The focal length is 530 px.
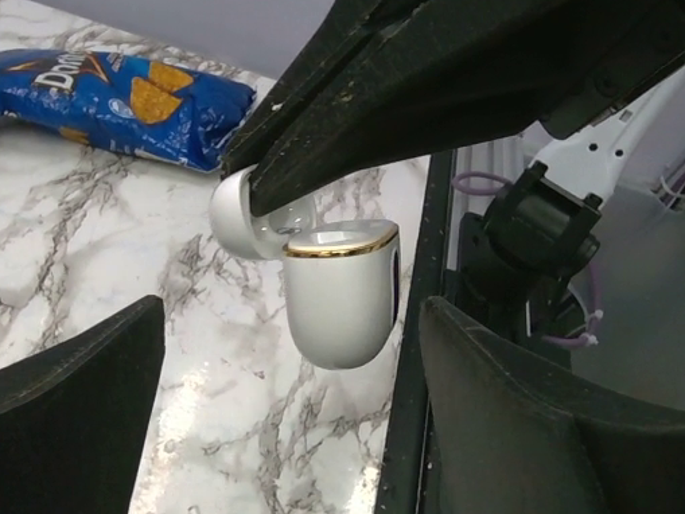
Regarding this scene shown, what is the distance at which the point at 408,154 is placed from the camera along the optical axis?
13.6 cm

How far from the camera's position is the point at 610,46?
10.8cm

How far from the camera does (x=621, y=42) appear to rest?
4.38 inches

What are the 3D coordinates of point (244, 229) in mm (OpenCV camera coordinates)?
(-22, -6, 115)

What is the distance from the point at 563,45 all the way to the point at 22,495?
0.131 metres

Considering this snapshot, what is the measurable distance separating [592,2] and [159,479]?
1.189ft

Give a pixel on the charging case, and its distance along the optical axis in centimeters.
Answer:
(341,299), 10.9 centimeters

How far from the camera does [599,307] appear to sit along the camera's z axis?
56.2cm

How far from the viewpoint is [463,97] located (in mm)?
116

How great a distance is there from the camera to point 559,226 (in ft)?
1.366

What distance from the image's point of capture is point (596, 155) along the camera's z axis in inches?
15.98

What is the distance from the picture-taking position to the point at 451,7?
9.0 centimetres

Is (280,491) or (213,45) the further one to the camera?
(213,45)

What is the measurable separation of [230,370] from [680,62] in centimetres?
36.7

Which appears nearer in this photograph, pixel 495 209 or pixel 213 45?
pixel 495 209

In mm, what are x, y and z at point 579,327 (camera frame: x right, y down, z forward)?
(234, 70, 535)

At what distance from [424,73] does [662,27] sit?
49 mm

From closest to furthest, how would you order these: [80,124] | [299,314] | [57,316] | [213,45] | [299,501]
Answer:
[299,314]
[299,501]
[57,316]
[80,124]
[213,45]
